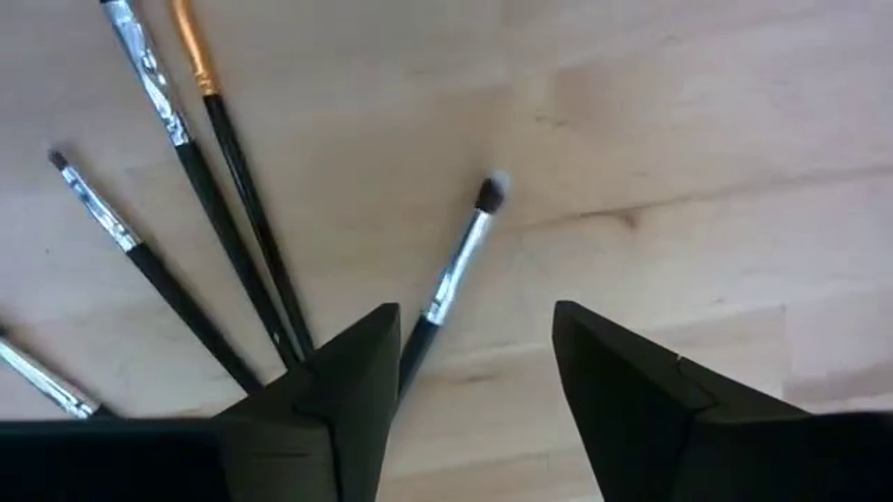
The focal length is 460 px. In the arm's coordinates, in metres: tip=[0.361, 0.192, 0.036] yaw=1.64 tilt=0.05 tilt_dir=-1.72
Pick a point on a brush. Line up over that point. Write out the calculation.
Brush: pixel (494, 188)
Spot straight below the gripper: (482, 256)
Offset right in the image ~ 0.003 m
Offset up in the image ~ 0.024 m
Image right, in the arm's axes = (cos(yaw), sin(yaw)) = (cos(1.64), sin(1.64)) = (-0.069, 0.998)
Image up, in the arm's axes = (-sin(yaw), cos(yaw)) = (-0.998, -0.069)
Move = offset right * image right + offset up * image up = 0.003 * (-0.069, 0.998) + 0.024 * (-0.998, -0.069) = (-0.024, 0.001) m
Target = tip + move = (0.361, 0.192) + (-0.024, 0.001) = (0.337, 0.193) m
Distance to move = sqrt((-0.024)**2 + 0.001**2) = 0.024 m
Lined up before the move (within 0.02 m)? 0.024 >= 0.02, so no
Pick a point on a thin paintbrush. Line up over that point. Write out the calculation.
Thin paintbrush: pixel (205, 81)
Spot straight below the gripper: (482, 256)
Offset right in the image ~ -0.083 m
Offset up in the image ~ 0.055 m
Image right, in the arm's axes = (cos(yaw), sin(yaw)) = (cos(1.64), sin(1.64)) = (-0.069, 0.998)
Image up, in the arm's axes = (-sin(yaw), cos(yaw)) = (-0.998, -0.069)
Move = offset right * image right + offset up * image up = -0.083 * (-0.069, 0.998) + 0.055 * (-0.998, -0.069) = (-0.049, -0.087) m
Target = tip + move = (0.361, 0.192) + (-0.049, -0.087) = (0.312, 0.105) m
Distance to move = sqrt((-0.049)**2 + (-0.087)**2) = 0.100 m
Lined up before the move (within 0.02 m)? 0.100 >= 0.02, so no
